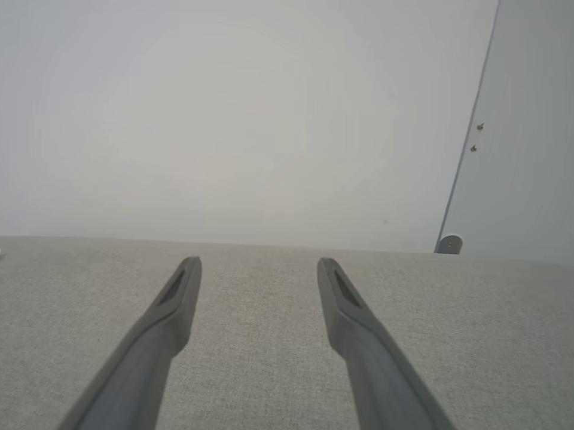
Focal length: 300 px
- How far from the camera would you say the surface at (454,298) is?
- Around 32.0 centimetres
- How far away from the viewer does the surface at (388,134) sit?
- Around 50.2 centimetres
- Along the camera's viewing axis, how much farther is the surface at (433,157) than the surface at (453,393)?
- Around 28.9 centimetres
